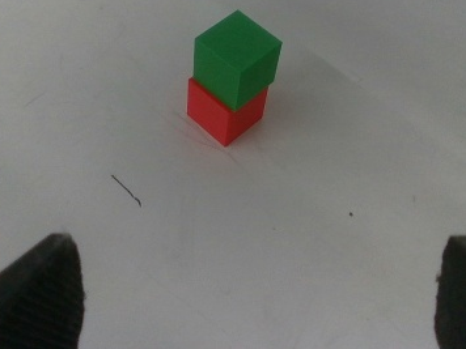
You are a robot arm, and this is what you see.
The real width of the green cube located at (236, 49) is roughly 6.8 centimeters.
